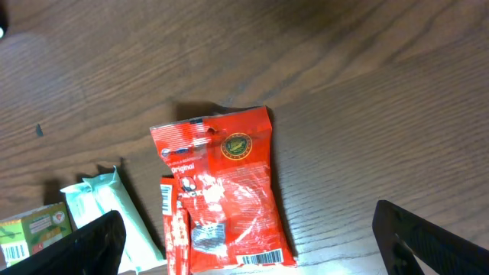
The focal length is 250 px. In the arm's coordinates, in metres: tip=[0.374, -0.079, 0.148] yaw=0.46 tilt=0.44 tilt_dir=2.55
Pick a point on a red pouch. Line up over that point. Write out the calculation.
Red pouch: at (176, 214)
Going straight down, the gripper lands at: (278, 163)
Offset right in the image ≈ -0.110 m
Offset up in the image ≈ -0.059 m
Image right, in the arm's axes = (cos(yaw), sin(yaw)) = (cos(0.46), sin(0.46)) = (0.896, 0.444)
Image up, in the arm's axes = (-sin(yaw), cos(yaw)) = (-0.444, 0.896)
Move = offset right × image right + offset up × image up = -0.110 × (0.896, 0.444) + (-0.059) × (-0.444, 0.896) = (-0.072, -0.102) m
Goal = tip + move = (0.374, -0.079) + (-0.072, -0.102) = (0.302, -0.181) m
Distance to move = √((-0.072)² + (-0.102)²) = 0.125 m
Lined up before the move (within 0.02 m)? 0.125 ≥ 0.02, so no
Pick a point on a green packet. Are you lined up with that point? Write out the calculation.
Green packet: at (31, 230)
Going straight down, the gripper lands at: (278, 163)
Offset right in the image ≈ -0.268 m
Offset up in the image ≈ -0.081 m
Image right, in the arm's axes = (cos(yaw), sin(yaw)) = (cos(0.46), sin(0.46)) = (0.896, 0.444)
Image up, in the arm's axes = (-sin(yaw), cos(yaw)) = (-0.444, 0.896)
Move = offset right × image right + offset up × image up = -0.268 × (0.896, 0.444) + (-0.081) × (-0.444, 0.896) = (-0.204, -0.192) m
Goal = tip + move = (0.374, -0.079) + (-0.204, -0.192) = (0.170, -0.271) m
Distance to move = √((-0.204)² + (-0.192)²) = 0.280 m
Lined up (within 0.02 m)? 0.280 ≥ 0.02, so no
